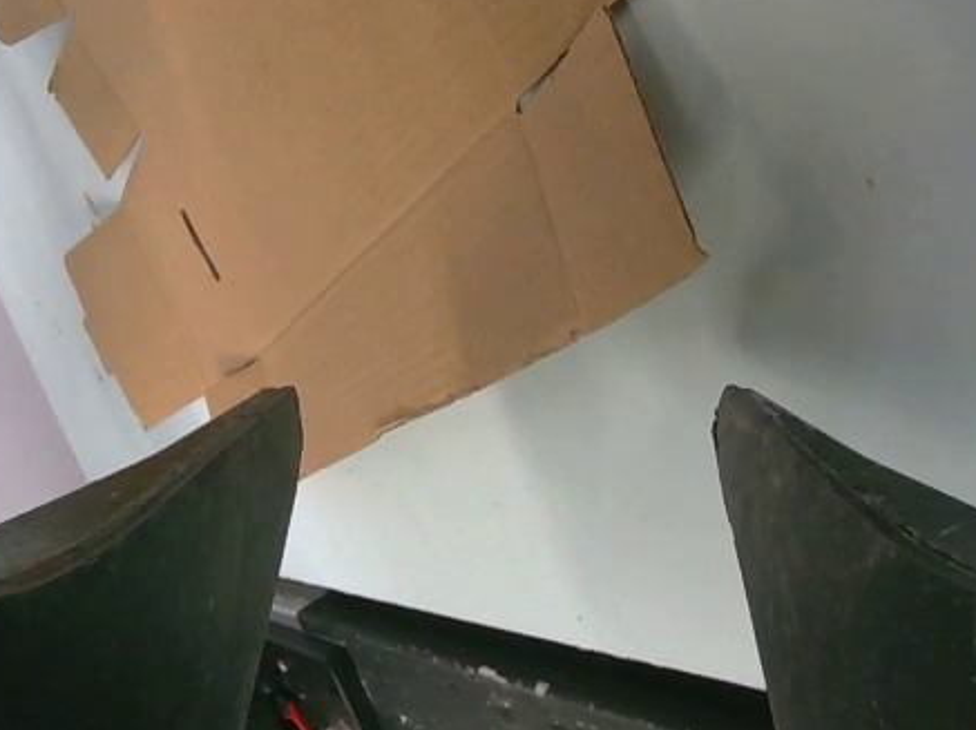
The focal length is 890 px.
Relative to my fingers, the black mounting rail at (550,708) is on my right.
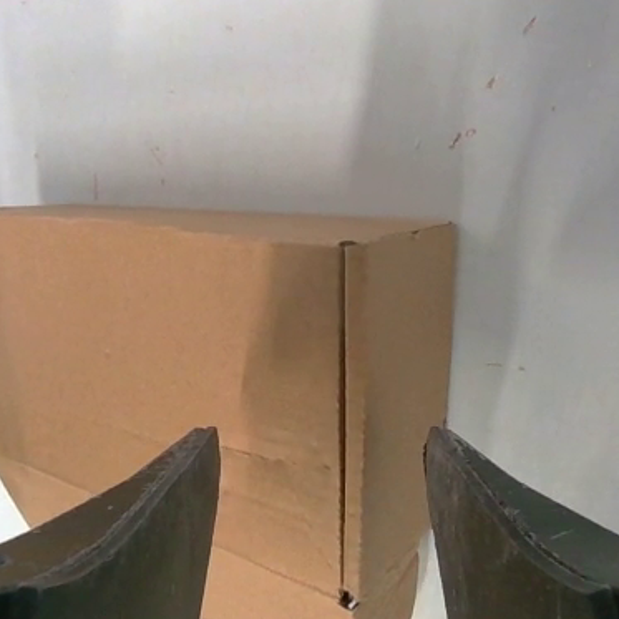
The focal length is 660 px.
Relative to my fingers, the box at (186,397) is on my left.
